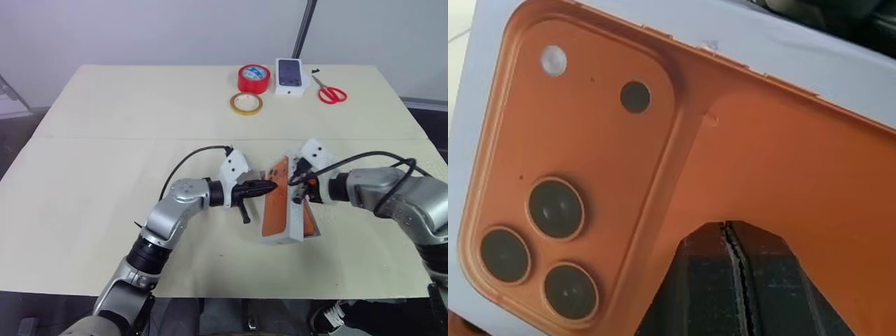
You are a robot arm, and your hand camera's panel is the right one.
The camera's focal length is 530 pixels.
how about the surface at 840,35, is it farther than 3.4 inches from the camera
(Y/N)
Y

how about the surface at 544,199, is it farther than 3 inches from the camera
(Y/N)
Y

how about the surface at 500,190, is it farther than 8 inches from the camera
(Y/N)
N

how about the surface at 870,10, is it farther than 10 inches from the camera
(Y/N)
N

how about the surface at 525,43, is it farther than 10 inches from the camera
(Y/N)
N

